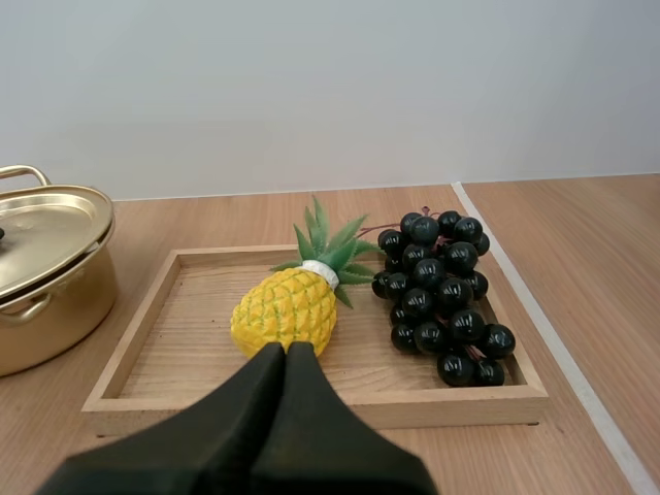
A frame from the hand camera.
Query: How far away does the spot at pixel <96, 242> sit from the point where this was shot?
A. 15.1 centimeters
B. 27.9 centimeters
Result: B
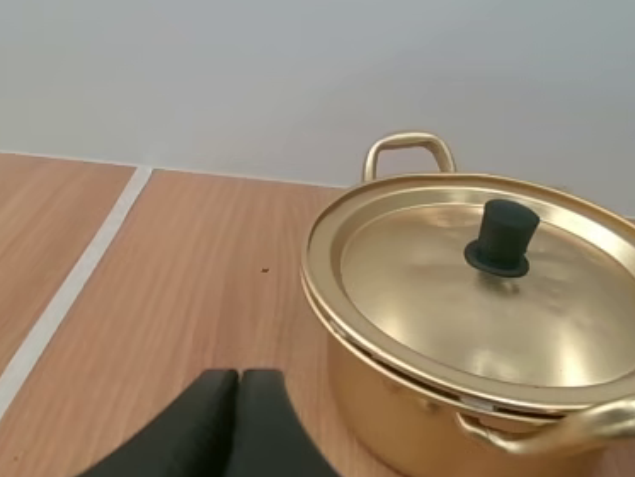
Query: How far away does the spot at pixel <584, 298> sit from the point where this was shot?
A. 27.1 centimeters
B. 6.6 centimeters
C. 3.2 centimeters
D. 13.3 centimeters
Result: A
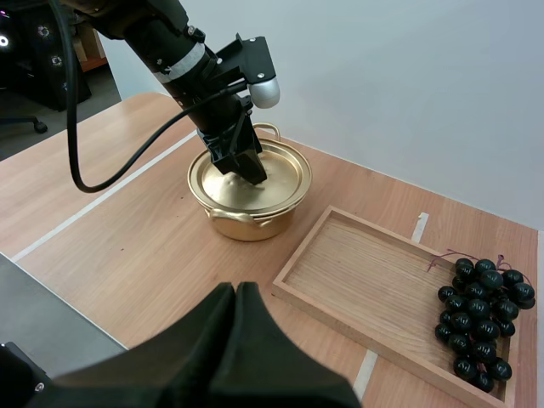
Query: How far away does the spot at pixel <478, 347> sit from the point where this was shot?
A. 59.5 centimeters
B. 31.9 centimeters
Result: B
